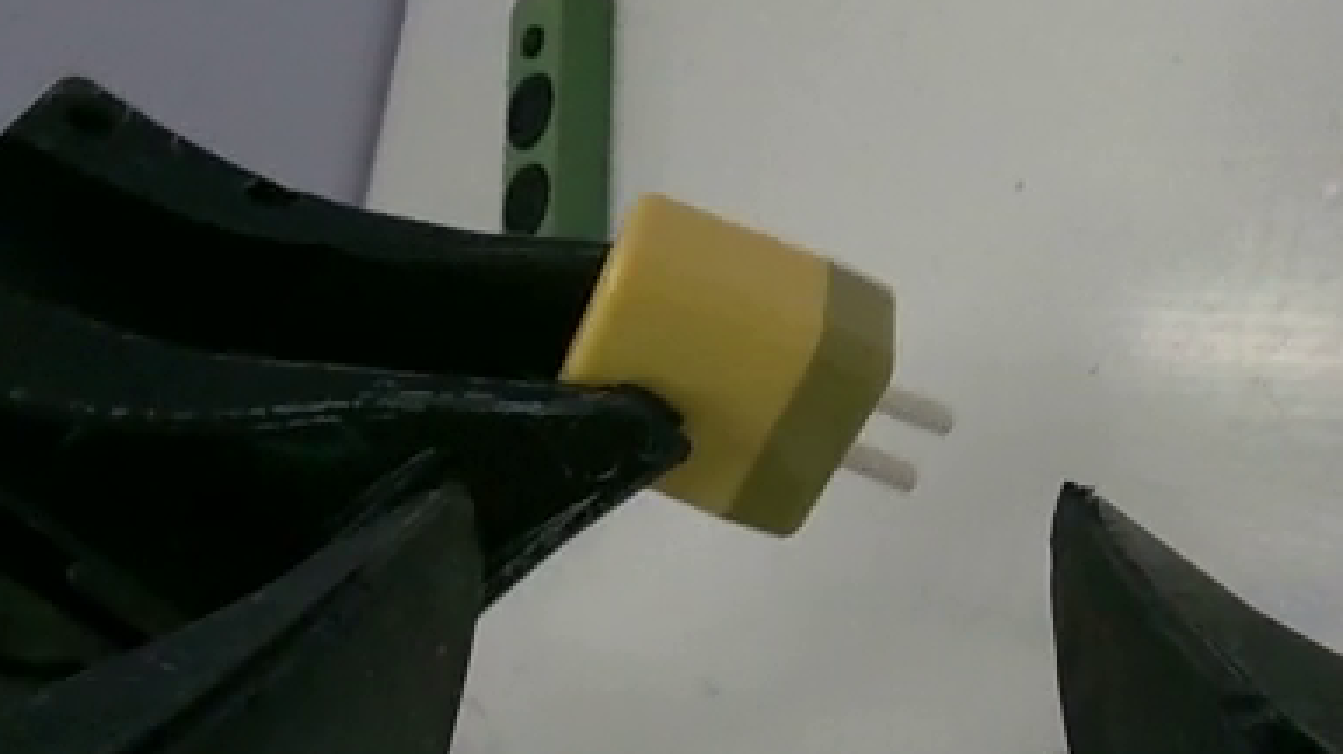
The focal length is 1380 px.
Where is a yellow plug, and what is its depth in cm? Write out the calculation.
Location: (765, 343)
Endpoints: (708, 507), (813, 256)
Apparent span = sqrt((813 - 708)^2 + (507 - 256)^2) = 272 px
Actual span ≈ 4.3 cm
Distance = focal length * actual span / apparent span = 1380 * 4.3 / 272 = 21.8 cm
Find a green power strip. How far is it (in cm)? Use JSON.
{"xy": [563, 19], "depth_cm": 63.3}
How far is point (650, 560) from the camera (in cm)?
56.3
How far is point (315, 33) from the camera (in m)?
0.803
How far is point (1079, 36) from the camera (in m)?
0.444
